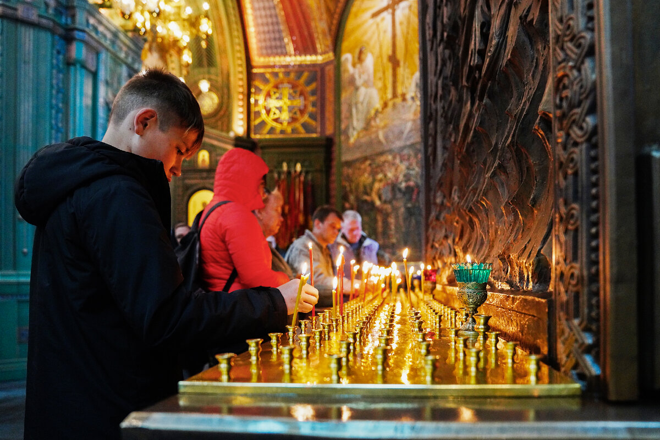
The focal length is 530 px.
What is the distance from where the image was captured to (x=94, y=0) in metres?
7.12

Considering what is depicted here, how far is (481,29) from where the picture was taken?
221 centimetres

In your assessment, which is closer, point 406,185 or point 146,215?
point 146,215

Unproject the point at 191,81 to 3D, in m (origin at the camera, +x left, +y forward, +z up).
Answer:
(3.79, 14.52, 3.79)

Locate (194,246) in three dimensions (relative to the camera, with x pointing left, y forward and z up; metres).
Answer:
(0.75, 2.93, -0.14)

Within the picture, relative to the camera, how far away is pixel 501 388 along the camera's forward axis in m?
1.05

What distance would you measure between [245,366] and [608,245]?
84 cm

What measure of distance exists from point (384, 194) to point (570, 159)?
36.7 ft

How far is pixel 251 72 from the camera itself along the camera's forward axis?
14.8m

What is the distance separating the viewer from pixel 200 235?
116 inches

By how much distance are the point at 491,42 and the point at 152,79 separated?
1.27 m

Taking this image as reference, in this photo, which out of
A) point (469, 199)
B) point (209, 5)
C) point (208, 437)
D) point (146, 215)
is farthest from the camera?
point (209, 5)

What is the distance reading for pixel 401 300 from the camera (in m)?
3.40

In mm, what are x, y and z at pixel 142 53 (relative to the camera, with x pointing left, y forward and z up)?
(3234, 9125, 2874)

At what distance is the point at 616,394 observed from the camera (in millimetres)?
1025

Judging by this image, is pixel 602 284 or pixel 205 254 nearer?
pixel 602 284

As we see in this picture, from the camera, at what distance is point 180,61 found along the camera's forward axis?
1384 cm

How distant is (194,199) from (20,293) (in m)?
7.59

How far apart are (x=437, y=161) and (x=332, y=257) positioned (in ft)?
8.18

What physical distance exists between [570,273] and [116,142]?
1.29 meters

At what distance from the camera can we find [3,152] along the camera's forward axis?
252 inches

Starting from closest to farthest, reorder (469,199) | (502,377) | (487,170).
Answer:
(502,377), (487,170), (469,199)
